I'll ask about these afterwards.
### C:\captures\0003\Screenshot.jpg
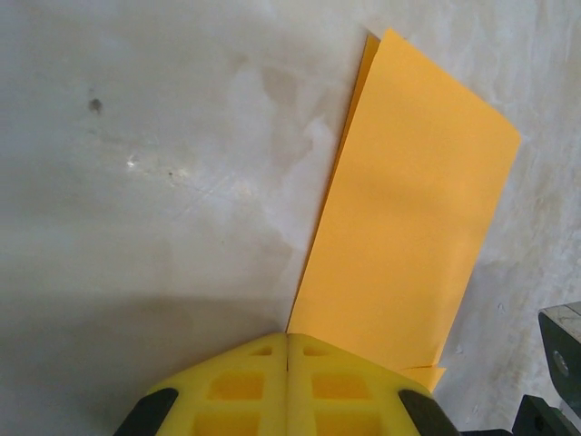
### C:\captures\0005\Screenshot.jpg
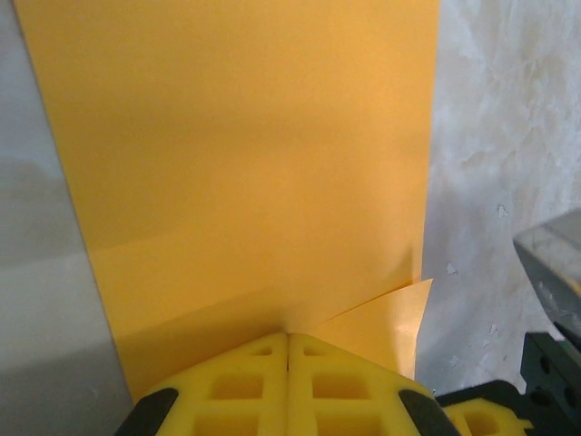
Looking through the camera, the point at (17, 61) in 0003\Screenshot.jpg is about 47 mm away.
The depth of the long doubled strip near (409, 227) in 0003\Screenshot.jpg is 118 mm.
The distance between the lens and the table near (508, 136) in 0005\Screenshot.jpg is 167 mm.
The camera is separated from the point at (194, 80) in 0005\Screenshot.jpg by 66 mm.
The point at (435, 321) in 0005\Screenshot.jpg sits 152 mm from the camera.
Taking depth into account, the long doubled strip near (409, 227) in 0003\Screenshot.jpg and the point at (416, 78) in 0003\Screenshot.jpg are 46 mm apart.
